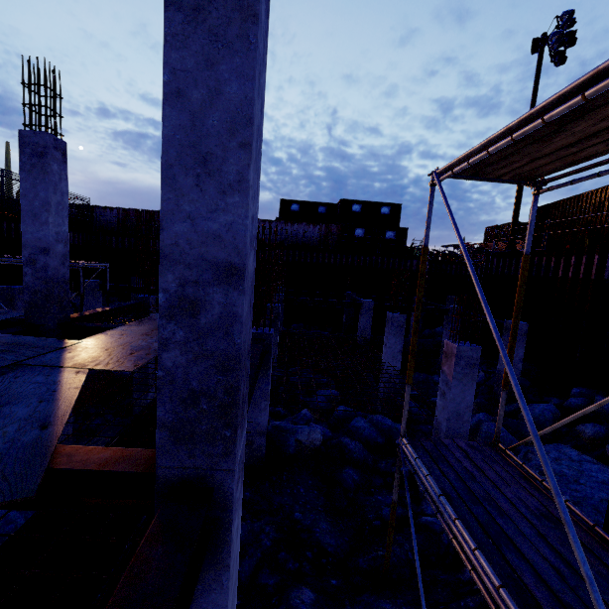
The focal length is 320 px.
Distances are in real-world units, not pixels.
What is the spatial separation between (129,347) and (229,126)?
492cm

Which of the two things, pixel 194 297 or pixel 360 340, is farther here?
pixel 360 340

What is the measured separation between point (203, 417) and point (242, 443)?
24.0 inches

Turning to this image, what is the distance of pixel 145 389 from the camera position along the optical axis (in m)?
12.5

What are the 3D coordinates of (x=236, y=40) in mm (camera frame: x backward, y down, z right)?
(-2070, -1716, -442)

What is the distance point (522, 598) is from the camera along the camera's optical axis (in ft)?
8.52

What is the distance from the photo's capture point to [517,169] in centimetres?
407

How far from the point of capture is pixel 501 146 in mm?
3013

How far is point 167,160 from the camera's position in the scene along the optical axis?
7.03 ft

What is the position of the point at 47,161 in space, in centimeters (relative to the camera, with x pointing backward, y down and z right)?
(-674, -305, -549)

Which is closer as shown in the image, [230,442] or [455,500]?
[230,442]

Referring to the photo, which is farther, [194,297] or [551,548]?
[551,548]

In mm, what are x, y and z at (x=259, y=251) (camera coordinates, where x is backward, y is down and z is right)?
(-26542, -4422, -3785)

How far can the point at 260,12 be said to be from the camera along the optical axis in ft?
6.91

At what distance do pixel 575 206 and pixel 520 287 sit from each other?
1438 centimetres

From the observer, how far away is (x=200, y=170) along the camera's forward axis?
2158 mm

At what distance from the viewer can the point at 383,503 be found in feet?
24.8

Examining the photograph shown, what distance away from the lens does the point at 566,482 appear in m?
6.57

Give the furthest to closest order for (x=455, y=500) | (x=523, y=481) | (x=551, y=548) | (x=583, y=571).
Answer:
(x=523, y=481)
(x=455, y=500)
(x=551, y=548)
(x=583, y=571)

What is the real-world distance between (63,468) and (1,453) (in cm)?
60

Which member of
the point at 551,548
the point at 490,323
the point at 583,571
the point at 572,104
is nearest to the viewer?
the point at 583,571

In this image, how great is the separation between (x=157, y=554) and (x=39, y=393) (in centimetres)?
298

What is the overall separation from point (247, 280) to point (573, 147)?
3.65 meters
